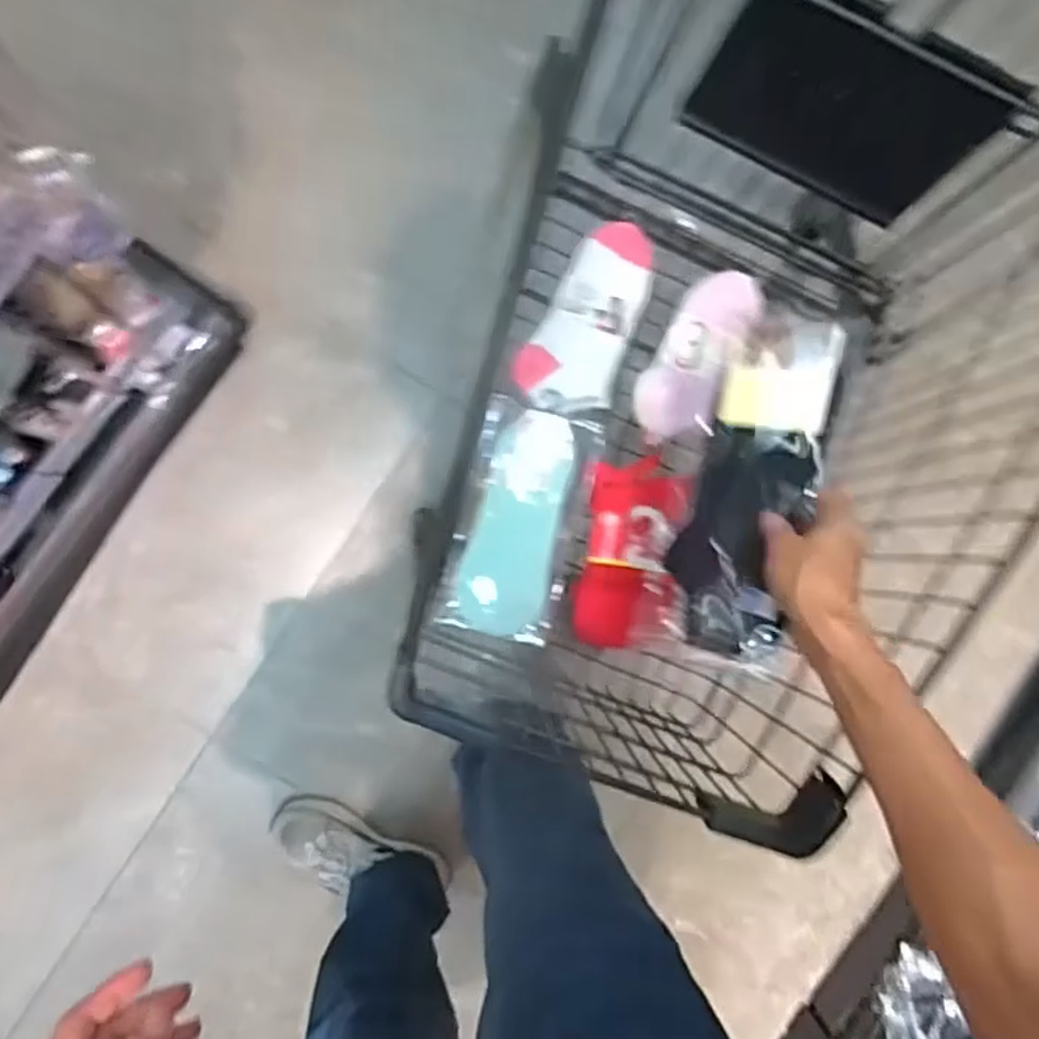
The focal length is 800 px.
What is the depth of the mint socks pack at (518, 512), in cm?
76.4
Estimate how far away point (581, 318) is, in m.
0.749
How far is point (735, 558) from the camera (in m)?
0.592
